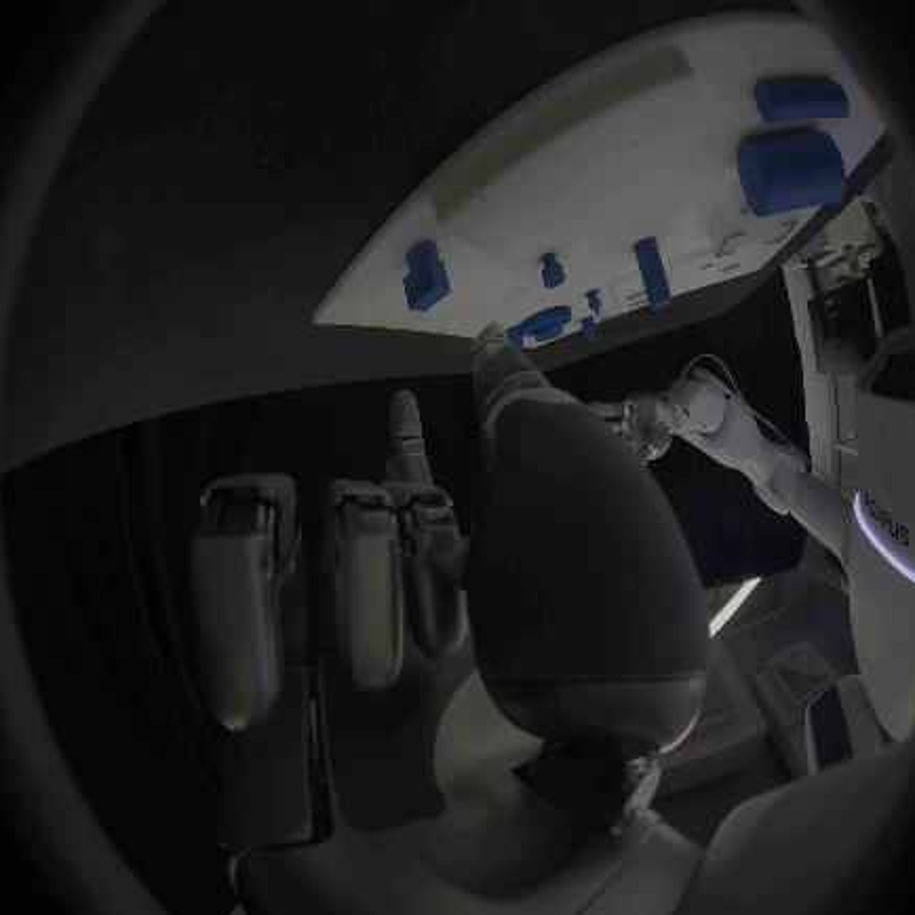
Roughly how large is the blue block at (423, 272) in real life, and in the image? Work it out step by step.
Real span ≈ 2.8 cm
Endpoints: (419, 244), (429, 306)
Apparent span = sqrt((429 - 419)^2 + (306 - 244)^2) = 63 px
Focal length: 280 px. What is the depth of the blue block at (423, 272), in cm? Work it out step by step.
Distance from the camera = focal length * real span / apparent span = 280 * 2.8 / 63 = 12.4 cm
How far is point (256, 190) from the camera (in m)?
0.07
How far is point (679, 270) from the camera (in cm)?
21.8
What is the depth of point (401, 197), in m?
0.11
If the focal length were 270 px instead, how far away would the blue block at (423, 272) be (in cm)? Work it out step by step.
Distance from the camera = focal length * real span / apparent span = 270 * 2.8 / 63 = 12.0 cm
